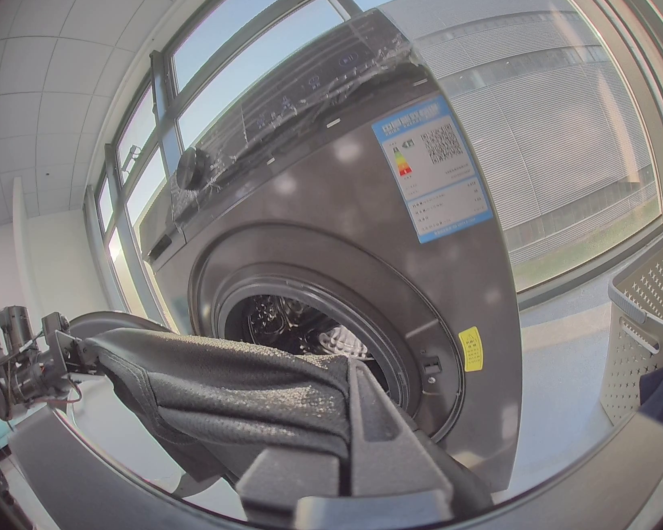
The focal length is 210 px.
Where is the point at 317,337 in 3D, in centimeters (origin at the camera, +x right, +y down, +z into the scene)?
(-4.5, 23.3, 65.5)

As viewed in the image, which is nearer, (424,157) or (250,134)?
(424,157)

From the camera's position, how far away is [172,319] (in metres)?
0.406

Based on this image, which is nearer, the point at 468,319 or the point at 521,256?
the point at 468,319

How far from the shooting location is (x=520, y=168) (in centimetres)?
65.4

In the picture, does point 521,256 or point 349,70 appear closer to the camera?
point 349,70

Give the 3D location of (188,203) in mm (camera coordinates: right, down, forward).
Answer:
(-202, -84, 254)

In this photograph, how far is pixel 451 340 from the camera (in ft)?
0.605

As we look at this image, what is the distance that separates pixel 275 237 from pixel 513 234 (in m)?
1.028

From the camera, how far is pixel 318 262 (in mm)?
223

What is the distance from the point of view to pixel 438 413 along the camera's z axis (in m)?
0.217

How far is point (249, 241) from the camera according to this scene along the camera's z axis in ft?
0.818

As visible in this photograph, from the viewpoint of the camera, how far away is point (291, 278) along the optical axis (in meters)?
0.241

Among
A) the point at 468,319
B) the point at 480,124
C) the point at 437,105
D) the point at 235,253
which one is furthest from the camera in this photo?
the point at 480,124

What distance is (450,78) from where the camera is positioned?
639 mm

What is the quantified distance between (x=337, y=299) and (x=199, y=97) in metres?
1.830

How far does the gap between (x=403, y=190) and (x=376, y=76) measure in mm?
102

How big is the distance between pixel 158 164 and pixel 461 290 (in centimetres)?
211.0

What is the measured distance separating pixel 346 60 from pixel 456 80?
977mm

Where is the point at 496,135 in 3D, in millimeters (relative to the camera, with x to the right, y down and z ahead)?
(716, -554, 652)

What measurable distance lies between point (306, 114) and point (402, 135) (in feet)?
0.292

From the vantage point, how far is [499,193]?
72.4 centimetres

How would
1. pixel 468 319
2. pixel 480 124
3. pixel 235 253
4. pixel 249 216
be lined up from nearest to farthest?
pixel 468 319, pixel 249 216, pixel 235 253, pixel 480 124
